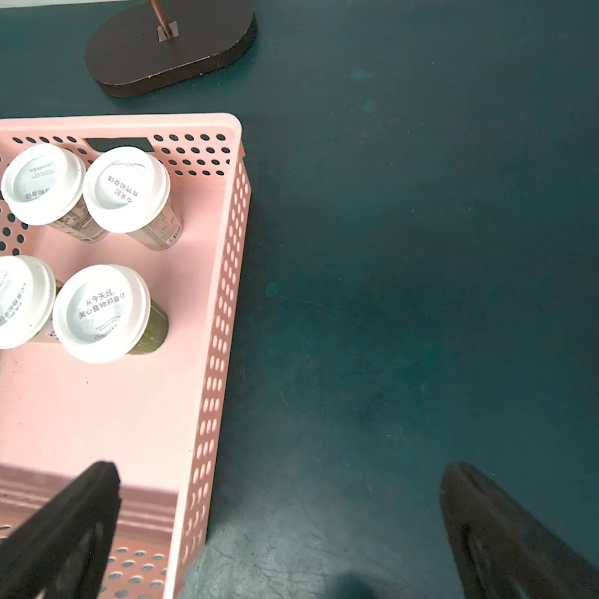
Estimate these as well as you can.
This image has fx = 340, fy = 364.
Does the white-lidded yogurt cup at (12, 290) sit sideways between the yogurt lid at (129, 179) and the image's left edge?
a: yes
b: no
a
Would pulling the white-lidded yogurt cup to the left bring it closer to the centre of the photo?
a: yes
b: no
b
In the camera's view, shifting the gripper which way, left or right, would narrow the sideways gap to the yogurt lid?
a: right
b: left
b
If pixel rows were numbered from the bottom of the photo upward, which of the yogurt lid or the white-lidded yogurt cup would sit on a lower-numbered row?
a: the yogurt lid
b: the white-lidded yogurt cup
b
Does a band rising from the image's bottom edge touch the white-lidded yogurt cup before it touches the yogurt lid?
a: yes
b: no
a
